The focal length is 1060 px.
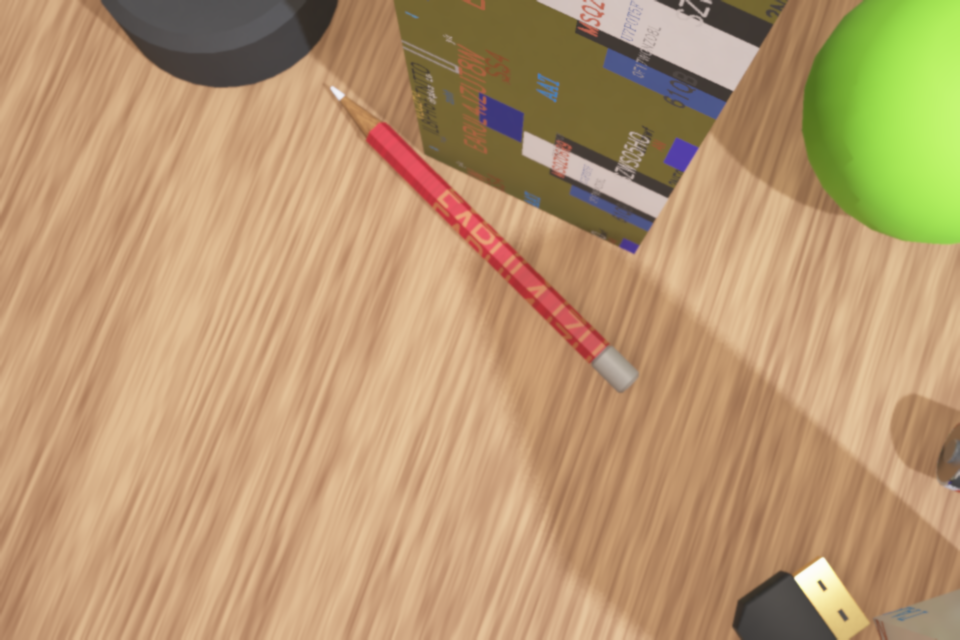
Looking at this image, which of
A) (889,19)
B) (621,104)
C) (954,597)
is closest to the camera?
(621,104)

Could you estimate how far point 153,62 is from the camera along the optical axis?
33.5cm

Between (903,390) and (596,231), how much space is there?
0.105 m

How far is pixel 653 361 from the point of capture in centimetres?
32.6

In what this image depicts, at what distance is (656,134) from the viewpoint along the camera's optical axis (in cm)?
23.2

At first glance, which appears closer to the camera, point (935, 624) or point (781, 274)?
point (935, 624)

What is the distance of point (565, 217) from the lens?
1.074ft

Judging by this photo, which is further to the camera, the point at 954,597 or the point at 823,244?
the point at 823,244

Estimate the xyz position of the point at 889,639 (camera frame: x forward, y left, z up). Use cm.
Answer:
(30.3, -11.7, -9.1)

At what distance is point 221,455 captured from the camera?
0.323 meters

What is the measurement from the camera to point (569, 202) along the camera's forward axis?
12.22 inches

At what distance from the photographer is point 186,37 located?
30.8 centimetres

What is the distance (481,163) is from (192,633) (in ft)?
0.535

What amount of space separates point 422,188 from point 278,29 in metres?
0.063

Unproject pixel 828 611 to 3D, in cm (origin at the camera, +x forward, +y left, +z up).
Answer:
(30.6, -10.0, -8.4)

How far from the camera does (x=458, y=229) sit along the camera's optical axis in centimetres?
32.7

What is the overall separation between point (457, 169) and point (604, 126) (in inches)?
3.90
